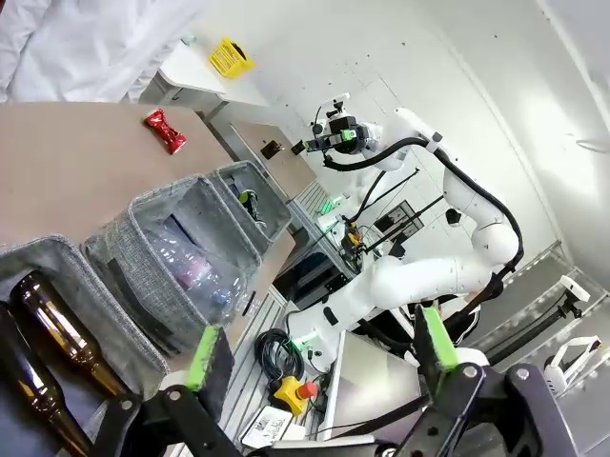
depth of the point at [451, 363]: 4 in
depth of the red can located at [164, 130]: 31 in
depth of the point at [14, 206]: 14 in
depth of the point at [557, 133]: 84 in
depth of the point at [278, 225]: 41 in
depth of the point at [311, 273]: 91 in
